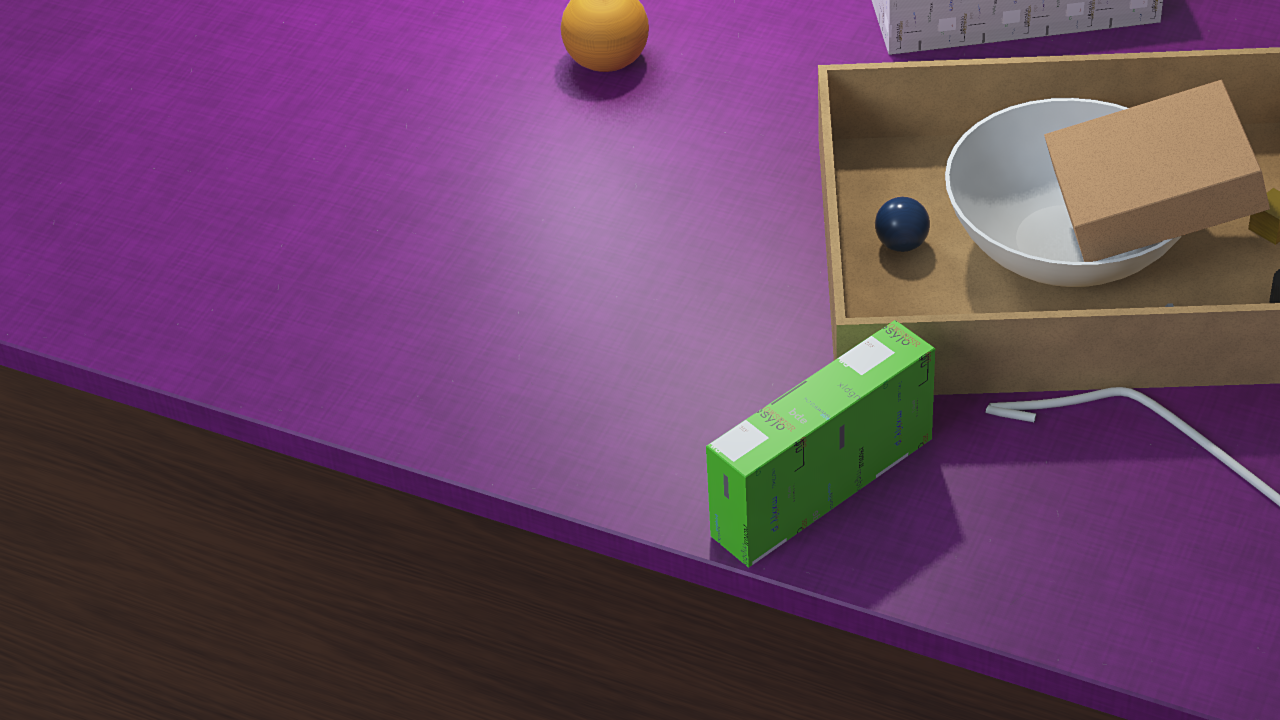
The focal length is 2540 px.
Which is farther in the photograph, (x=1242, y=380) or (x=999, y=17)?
(x=999, y=17)

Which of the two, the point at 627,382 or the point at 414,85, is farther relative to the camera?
the point at 414,85

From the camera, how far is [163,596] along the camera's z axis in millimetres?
2724

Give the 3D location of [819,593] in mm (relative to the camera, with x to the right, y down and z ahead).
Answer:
(123, 160, 1740)

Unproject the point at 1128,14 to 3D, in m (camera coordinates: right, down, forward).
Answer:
(0.416, -0.294, 2.157)

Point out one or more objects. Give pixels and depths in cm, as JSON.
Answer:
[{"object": "ball", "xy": [902, 224], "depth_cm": 194.6}]

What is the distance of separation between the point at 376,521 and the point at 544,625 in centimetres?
24.5

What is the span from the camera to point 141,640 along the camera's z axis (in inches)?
105.59

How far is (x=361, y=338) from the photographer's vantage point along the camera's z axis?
6.379 ft

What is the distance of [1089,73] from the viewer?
79.83 inches

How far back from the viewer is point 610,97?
2.137m

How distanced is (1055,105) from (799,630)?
32.43 inches

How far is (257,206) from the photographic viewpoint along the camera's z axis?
6.762ft

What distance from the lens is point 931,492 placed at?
180.0cm

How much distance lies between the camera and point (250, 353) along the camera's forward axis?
1939mm

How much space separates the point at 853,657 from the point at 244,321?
901 mm

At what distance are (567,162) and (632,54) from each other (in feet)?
0.398
